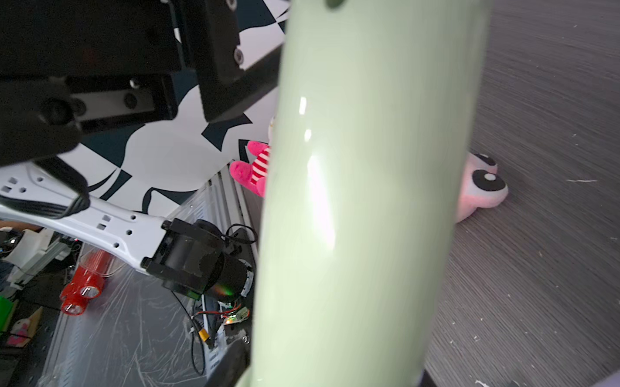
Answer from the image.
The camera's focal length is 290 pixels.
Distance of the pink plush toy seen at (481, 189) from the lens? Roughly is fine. Maybe 26 cm.
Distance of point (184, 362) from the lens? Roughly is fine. Maybe 47 cm.
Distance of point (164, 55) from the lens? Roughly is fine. Maybe 12 cm.
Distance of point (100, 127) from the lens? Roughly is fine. Maybe 11 cm.
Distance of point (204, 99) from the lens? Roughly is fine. Maybe 13 cm.
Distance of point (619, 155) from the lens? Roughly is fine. Maybe 27 cm.
